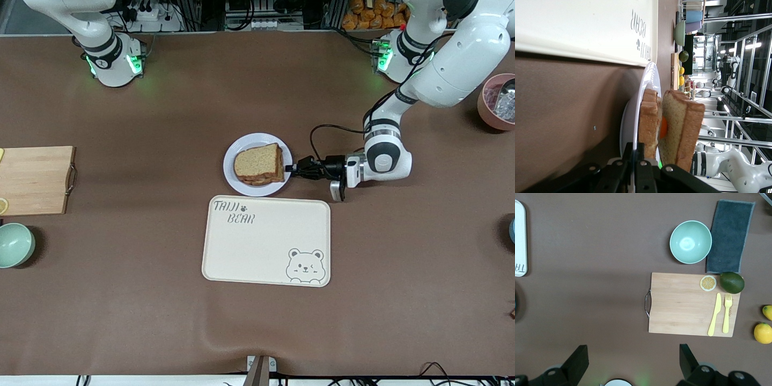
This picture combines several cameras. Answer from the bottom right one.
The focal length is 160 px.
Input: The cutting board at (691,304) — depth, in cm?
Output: About 58.1 centimetres
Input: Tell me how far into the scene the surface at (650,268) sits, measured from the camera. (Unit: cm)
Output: About 56.8 centimetres
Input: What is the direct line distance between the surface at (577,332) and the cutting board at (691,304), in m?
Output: About 0.471 metres
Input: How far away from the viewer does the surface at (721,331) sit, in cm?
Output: About 60.0 centimetres
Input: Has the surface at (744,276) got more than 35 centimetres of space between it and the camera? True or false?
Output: True
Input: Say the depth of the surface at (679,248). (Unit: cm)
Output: About 53.8 centimetres
